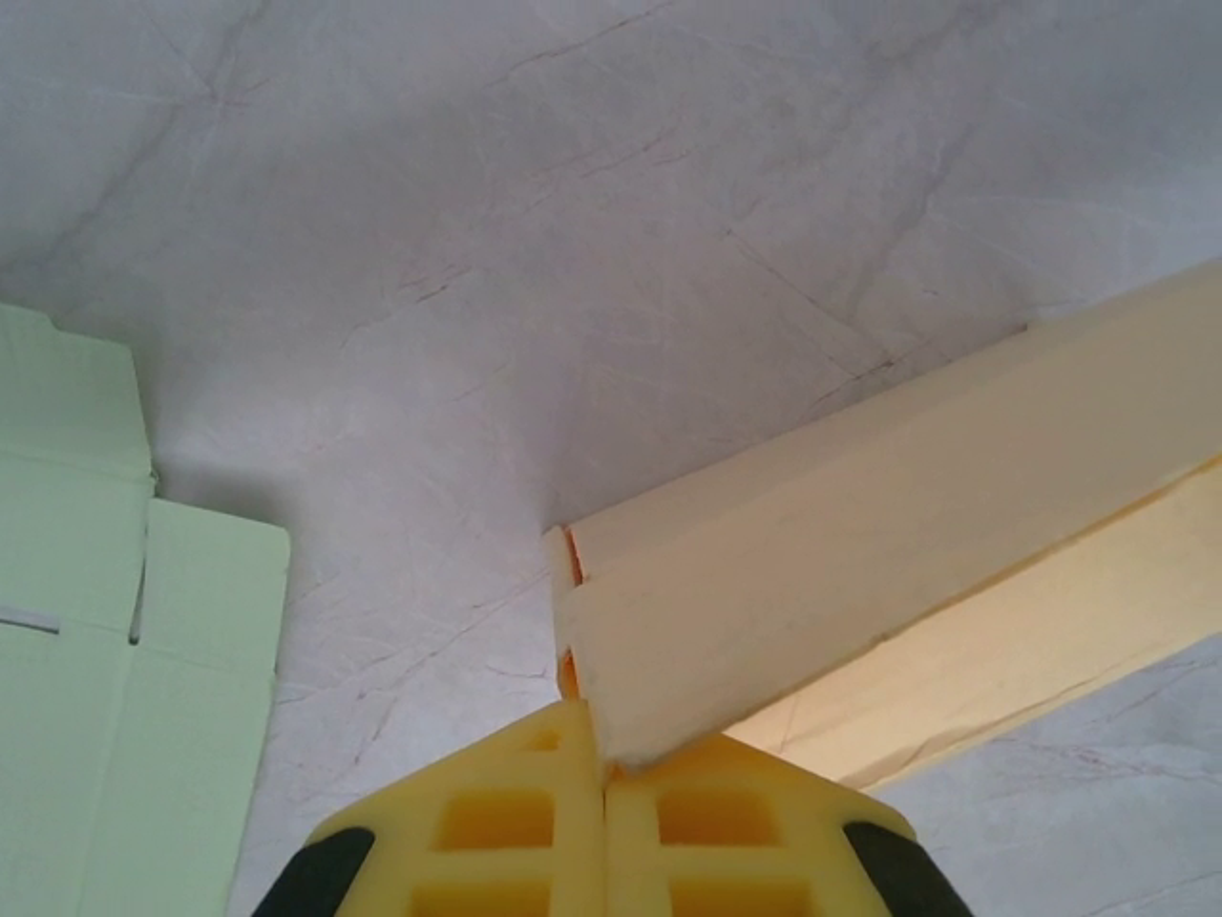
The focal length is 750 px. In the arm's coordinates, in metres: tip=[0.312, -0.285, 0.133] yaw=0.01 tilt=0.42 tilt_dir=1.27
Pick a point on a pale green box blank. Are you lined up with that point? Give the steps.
Pale green box blank: pixel (128, 740)
Spot straight below the gripper: (548, 571)
Gap right in the image ≈ -0.112 m
Gap up in the image ≈ -0.045 m
Image right, in the arm's axes = (cos(yaw), sin(yaw)) = (cos(0.01), sin(0.01)) = (1.000, 0.010)
Image up, in the arm's axes = (-sin(yaw), cos(yaw)) = (-0.010, 1.000)
Move = gap right · image right + gap up · image up = -0.112 · (1.000, 0.010) + (-0.045) · (-0.010, 1.000) = (-0.112, -0.046) m
Target = tip + move = (0.312, -0.285) + (-0.112, -0.046) = (0.200, -0.331) m
Distance to move = √((-0.112)² + (-0.046)²) = 0.121 m
Lined up (within 0.02 m)? 0.121 ≥ 0.02, so no
